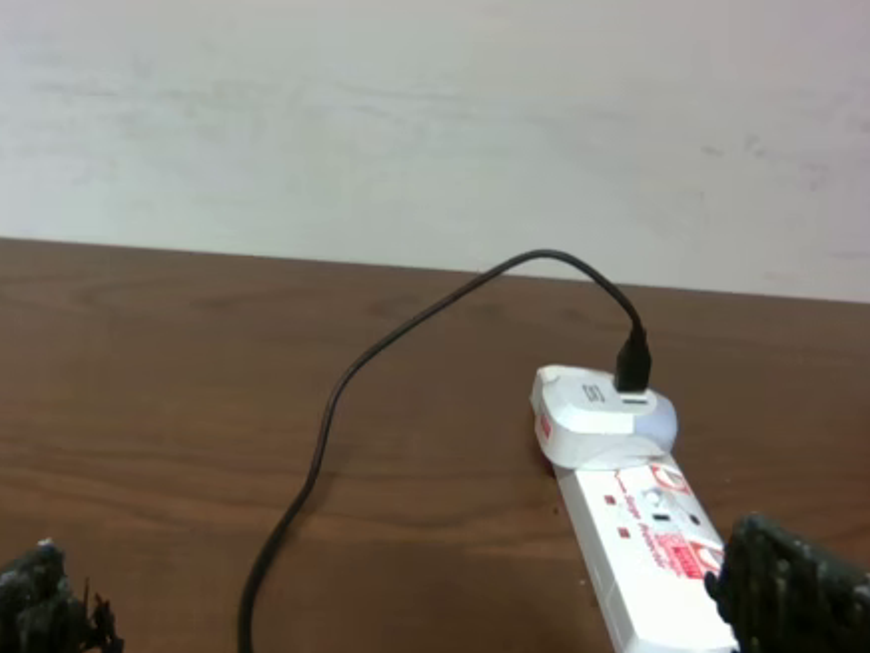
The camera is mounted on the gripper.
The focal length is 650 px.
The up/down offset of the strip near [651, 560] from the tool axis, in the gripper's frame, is 13.3 cm down.
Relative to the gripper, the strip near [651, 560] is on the right.
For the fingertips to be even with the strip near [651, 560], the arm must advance 15.6 cm.
